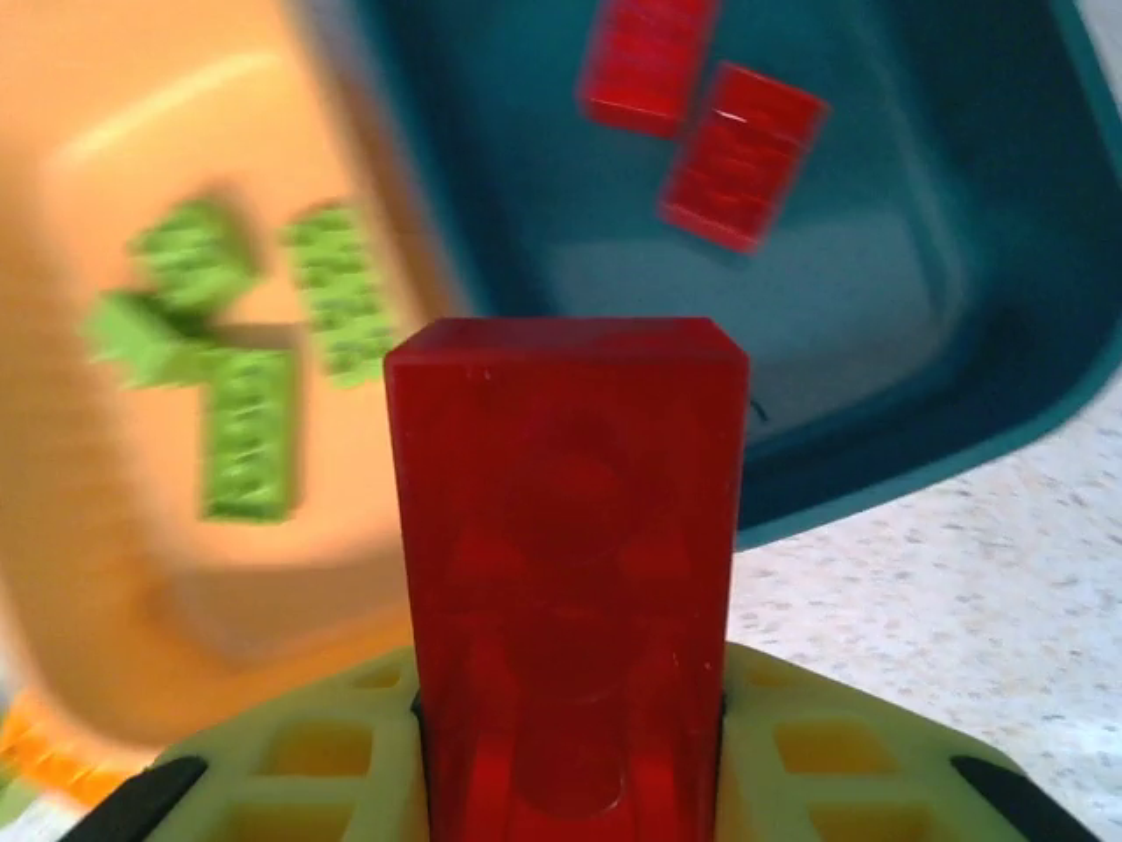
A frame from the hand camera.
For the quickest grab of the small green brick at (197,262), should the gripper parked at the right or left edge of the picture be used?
left
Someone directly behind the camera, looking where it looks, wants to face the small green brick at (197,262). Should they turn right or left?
left
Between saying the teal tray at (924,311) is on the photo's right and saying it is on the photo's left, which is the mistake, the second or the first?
the second
